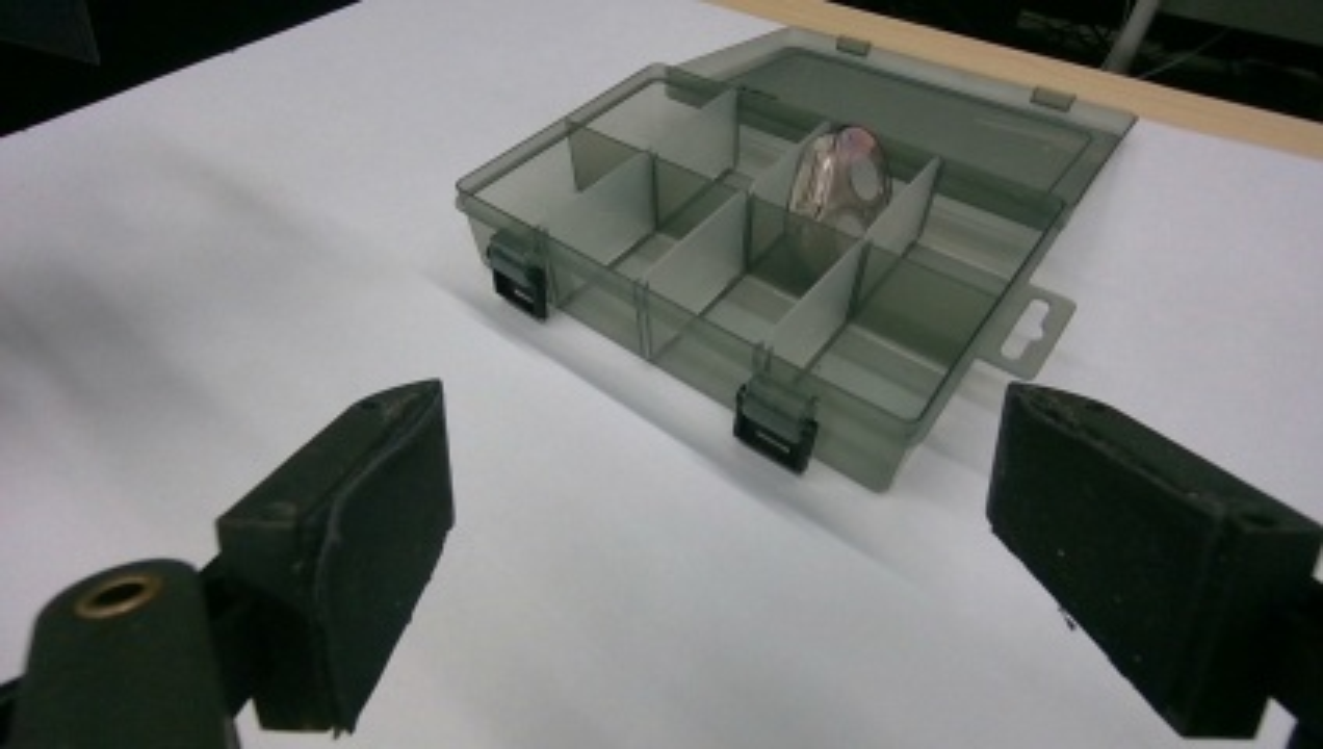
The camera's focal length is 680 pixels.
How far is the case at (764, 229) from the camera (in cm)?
25.6
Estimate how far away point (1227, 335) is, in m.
0.256
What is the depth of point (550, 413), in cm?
24.3
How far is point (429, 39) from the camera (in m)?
0.451
